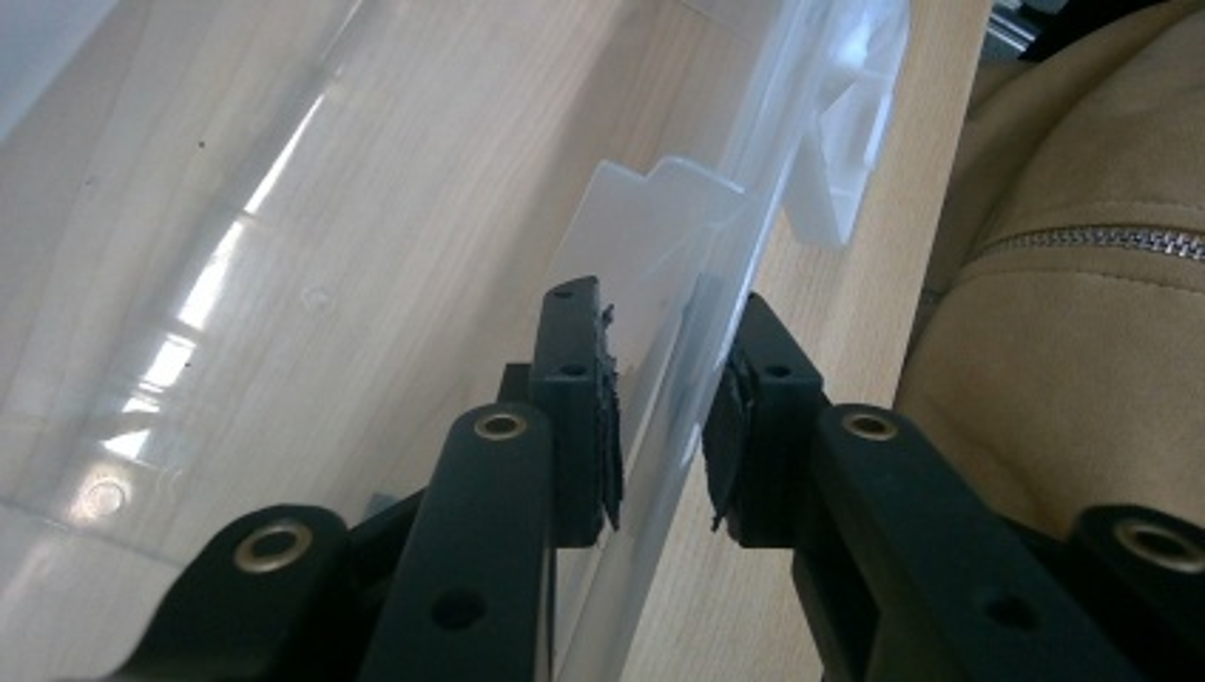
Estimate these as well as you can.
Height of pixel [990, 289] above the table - 21 mm
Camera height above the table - 172 mm
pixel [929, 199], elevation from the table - 0 mm
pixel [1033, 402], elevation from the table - 35 mm
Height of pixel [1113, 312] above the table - 48 mm
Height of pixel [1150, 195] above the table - 52 mm
